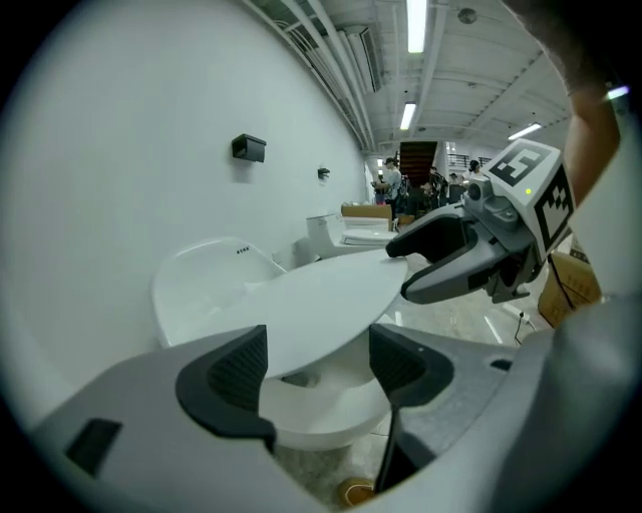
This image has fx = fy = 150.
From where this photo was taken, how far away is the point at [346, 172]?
107.2 inches
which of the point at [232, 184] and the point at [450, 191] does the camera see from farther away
the point at [450, 191]
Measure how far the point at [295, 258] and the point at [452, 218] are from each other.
47.6 inches
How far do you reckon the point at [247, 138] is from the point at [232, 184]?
9.9 inches
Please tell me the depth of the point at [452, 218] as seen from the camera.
5.7 inches
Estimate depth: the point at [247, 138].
24.1 inches
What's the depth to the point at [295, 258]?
50.8 inches
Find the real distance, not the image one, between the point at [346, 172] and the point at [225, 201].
104.1 inches
